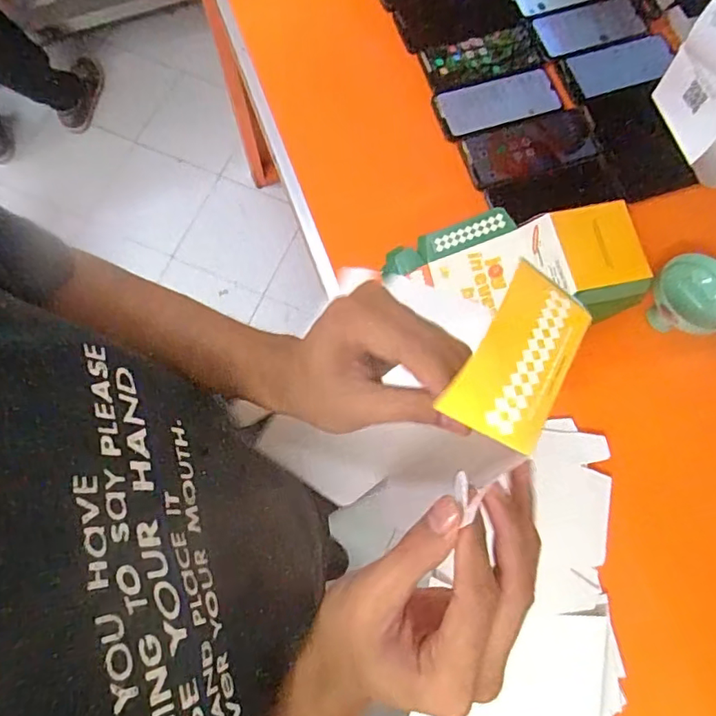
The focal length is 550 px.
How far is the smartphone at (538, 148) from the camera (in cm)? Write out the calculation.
Opposite edges: (465, 163), (594, 126)
Real span parallel to the image plane ≈ 17.6 cm
Span in the image = √((594 − 465)² + (163 − 126)²) = 134 px
Depth = focal length × real span ÷ span in the image = 550 × 17.6 ÷ 134 = 72.2 cm
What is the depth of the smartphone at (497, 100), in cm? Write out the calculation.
Opposite edges: (438, 118), (552, 85)
Real span parallel to the image plane ≈ 15.7 cm
Span in the image = √((552 − 438)² + (118 − 85)²) = 119 px
Depth = focal length × real span ÷ span in the image = 550 × 15.7 ÷ 119 = 72.6 cm
